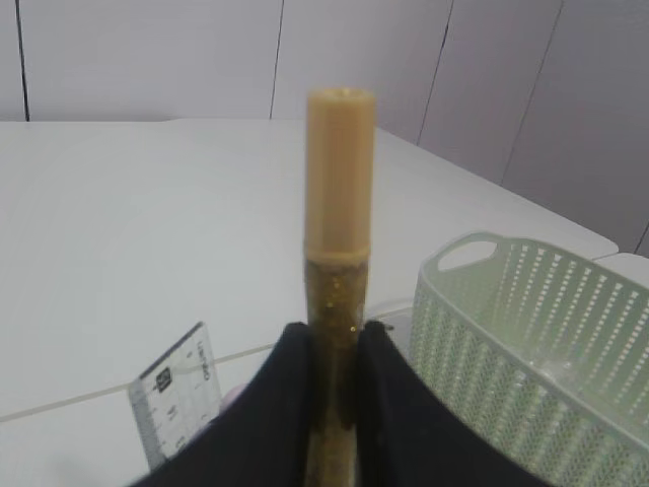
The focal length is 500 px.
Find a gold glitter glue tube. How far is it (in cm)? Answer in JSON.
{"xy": [341, 112], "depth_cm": 8.8}
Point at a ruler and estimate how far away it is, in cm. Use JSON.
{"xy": [174, 396], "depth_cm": 13.0}
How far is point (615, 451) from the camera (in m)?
0.221
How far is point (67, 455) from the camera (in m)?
0.264
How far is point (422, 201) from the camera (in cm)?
68.5
